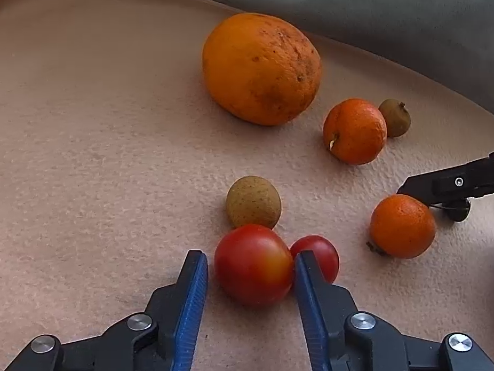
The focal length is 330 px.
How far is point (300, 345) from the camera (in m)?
0.122
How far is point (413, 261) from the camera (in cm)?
17.3
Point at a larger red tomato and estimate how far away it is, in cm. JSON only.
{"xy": [253, 262], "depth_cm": 11.6}
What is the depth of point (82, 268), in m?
0.111
